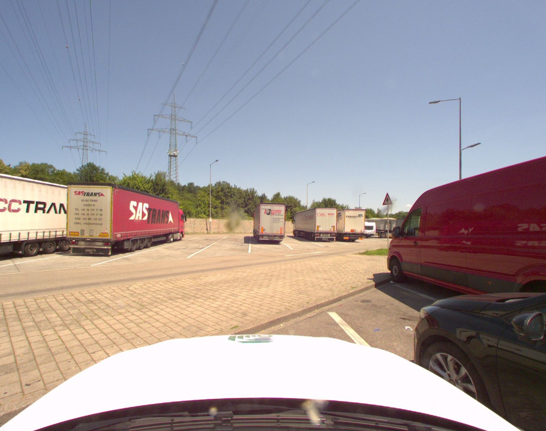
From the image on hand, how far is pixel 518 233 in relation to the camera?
447cm

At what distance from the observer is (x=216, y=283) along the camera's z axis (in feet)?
23.0

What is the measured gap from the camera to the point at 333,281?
7820mm

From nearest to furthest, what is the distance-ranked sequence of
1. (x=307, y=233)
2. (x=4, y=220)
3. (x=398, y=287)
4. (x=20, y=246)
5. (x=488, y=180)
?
(x=488, y=180)
(x=398, y=287)
(x=4, y=220)
(x=20, y=246)
(x=307, y=233)

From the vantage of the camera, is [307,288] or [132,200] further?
[132,200]

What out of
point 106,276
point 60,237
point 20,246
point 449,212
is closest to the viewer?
point 449,212

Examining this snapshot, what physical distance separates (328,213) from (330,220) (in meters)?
0.86

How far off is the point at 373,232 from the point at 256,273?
4067 cm

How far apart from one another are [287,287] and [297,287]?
261 mm

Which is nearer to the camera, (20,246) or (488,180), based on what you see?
(488,180)

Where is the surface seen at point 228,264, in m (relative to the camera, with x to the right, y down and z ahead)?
(-1.96, 2.11, 11.66)

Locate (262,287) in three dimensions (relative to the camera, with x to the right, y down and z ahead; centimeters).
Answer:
(-30, 176, 673)

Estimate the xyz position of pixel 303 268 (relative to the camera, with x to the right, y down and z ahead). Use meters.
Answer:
(1.02, 1.90, 9.97)

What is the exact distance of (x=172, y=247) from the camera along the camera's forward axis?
67.4ft

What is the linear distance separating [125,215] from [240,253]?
7.56m

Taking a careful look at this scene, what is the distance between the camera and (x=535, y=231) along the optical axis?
13.8 feet

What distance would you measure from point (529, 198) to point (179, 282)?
6981 millimetres

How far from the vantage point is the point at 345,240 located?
37.2m

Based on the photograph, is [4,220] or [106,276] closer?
[106,276]

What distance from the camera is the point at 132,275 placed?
8.79 metres

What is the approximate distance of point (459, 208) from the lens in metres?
5.82

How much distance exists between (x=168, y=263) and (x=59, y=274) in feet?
14.0

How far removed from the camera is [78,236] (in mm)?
14087
